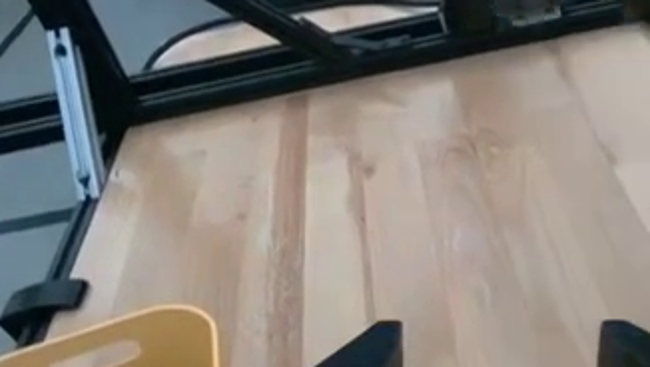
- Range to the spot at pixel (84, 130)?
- 60.0cm
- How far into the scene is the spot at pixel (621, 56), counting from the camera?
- 55.5cm
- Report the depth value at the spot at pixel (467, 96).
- 56.9cm
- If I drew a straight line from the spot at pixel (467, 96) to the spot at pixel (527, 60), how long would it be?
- 7.4cm
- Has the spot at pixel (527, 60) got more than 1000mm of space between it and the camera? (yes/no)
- no
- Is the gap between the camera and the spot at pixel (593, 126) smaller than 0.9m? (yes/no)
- yes
